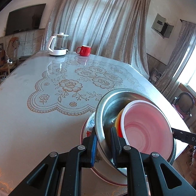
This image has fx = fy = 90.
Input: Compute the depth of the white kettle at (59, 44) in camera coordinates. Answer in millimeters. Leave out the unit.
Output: 548
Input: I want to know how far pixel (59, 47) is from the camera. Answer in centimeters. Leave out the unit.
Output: 55.9
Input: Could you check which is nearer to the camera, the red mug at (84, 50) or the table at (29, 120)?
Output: table
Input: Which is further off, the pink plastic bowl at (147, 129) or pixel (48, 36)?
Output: pixel (48, 36)
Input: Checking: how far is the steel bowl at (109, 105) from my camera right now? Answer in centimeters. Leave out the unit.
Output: 16.1
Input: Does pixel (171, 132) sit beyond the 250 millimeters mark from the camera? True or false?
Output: False
